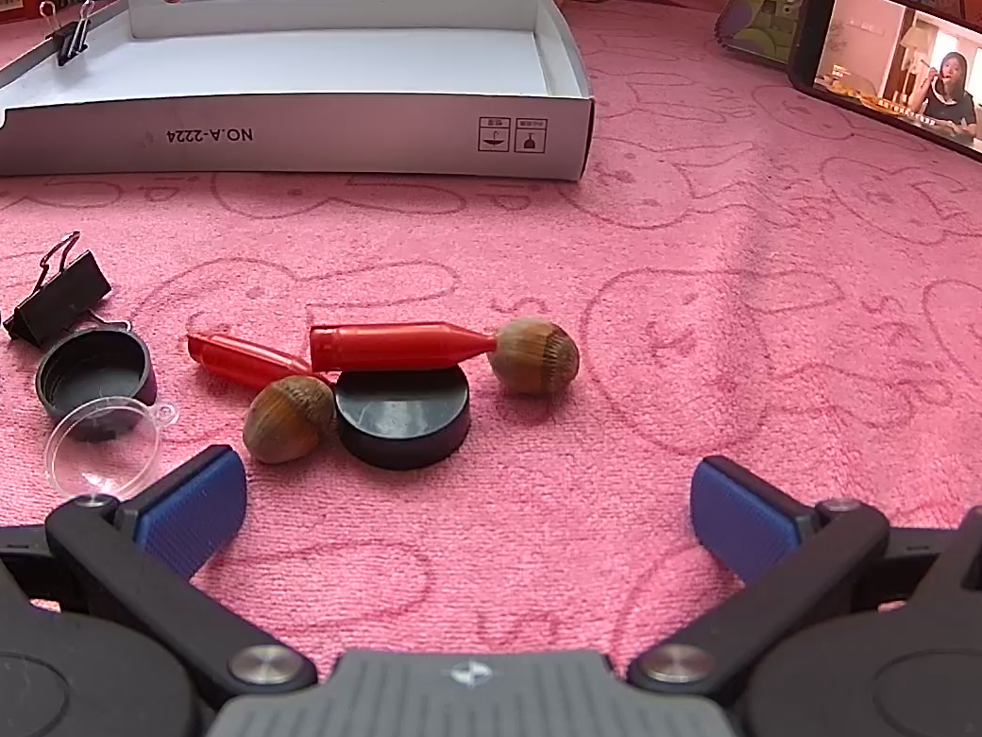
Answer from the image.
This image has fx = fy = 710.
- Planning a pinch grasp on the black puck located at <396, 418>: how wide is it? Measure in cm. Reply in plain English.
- For the black puck located at <396, 418>, the width is 3.1 cm.
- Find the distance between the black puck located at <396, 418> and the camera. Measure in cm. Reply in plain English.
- The distance from the camera to the black puck located at <396, 418> is 16.2 cm.
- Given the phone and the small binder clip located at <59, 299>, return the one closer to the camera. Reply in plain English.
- Weighing the phone against the small binder clip located at <59, 299> for camera distance, the nearer is the small binder clip.
